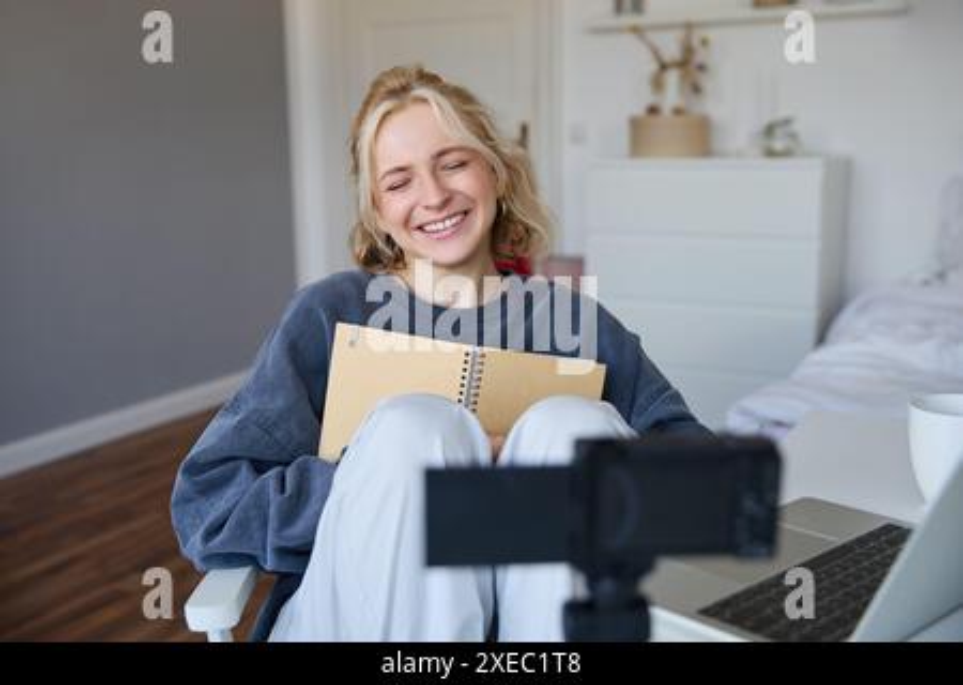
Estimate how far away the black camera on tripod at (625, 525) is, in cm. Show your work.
Endpoints: (425, 547), (778, 534)
Physical size ~ 16.0 cm
Size in the image = sqrt((778 - 425)**2 + (547 - 534)**2) = 353 px
Focal length ~ 1070 px
Distance from the camera = focal length * physical size / size in the image = 1070 * 16.0 / 353 = 48.5 cm
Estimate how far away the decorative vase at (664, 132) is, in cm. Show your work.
Endpoints: (629, 136), (710, 134)
Physical size ~ 27.4 cm
Size in the image = sqrt((710 - 629)**2 + (136 - 134)**2) = 81 px
Distance from the camera = focal length * physical size / size in the image = 1070 * 27.4 / 81 = 362.0 cm
